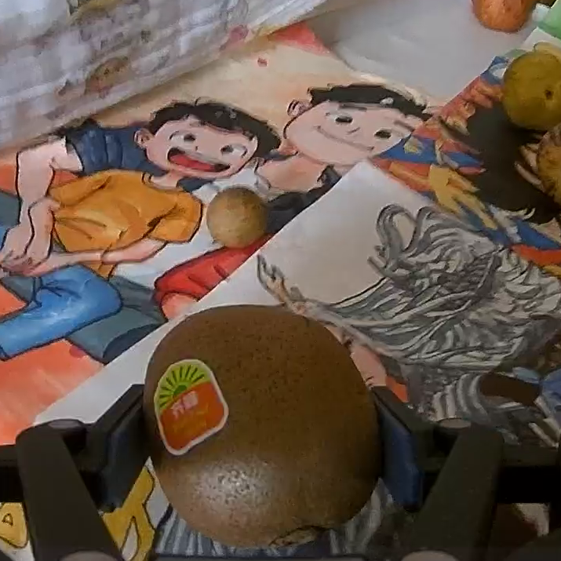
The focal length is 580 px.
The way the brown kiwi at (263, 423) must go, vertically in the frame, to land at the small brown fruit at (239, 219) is up.
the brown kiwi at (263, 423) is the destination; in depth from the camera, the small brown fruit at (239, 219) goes closer
